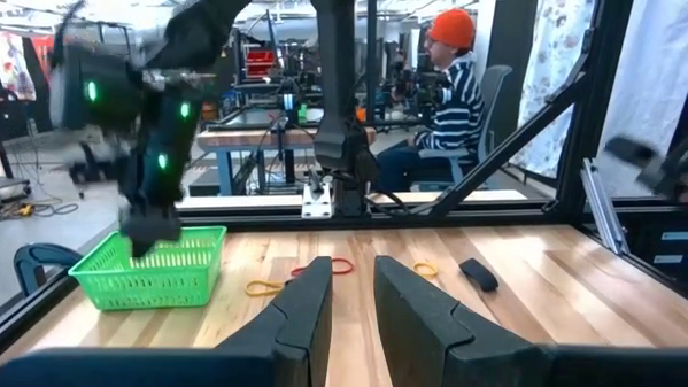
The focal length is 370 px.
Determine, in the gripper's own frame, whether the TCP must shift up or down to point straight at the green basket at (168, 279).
Down.

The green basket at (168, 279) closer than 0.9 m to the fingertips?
Yep.

